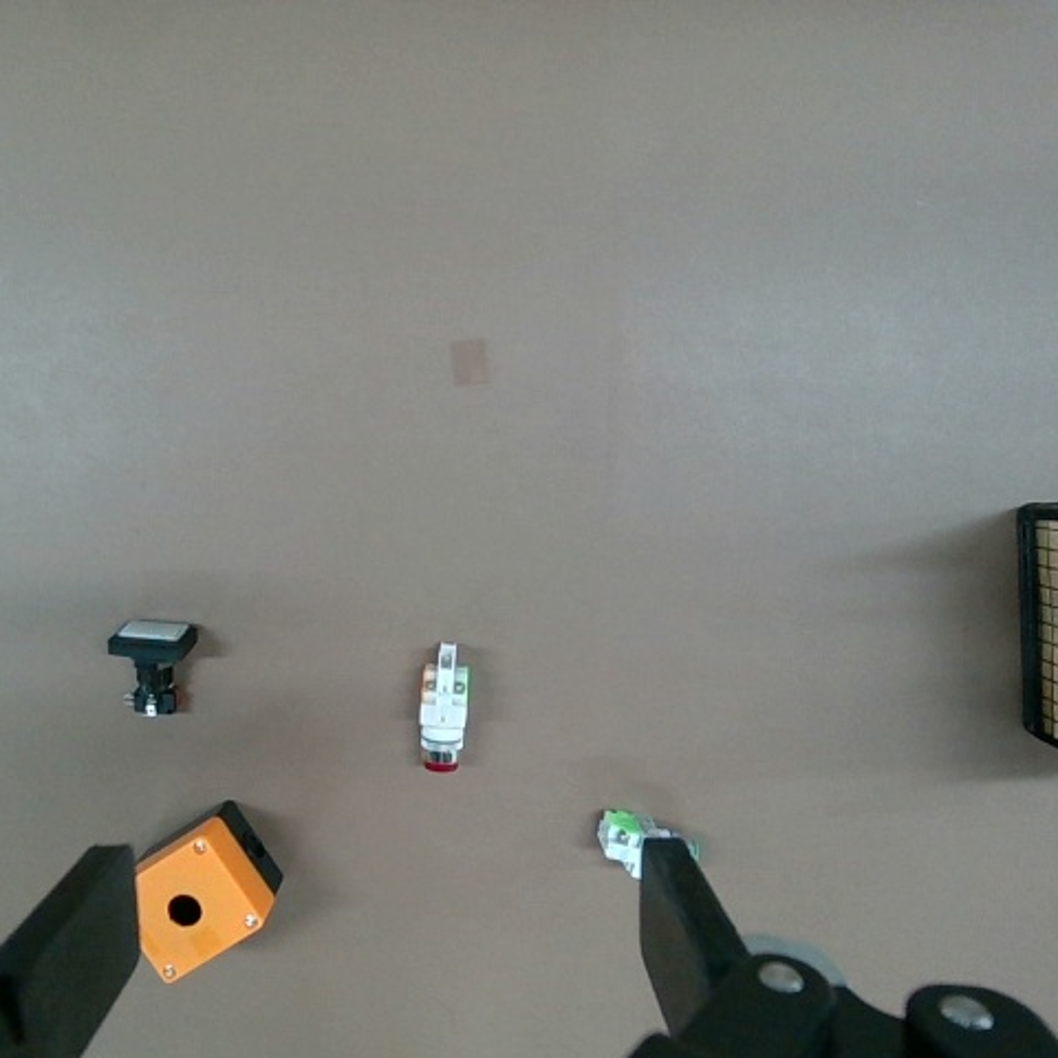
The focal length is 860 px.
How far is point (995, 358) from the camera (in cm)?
55.7
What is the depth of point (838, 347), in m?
0.559
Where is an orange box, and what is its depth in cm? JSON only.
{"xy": [203, 891], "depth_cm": 53.6}
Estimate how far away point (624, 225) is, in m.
0.554
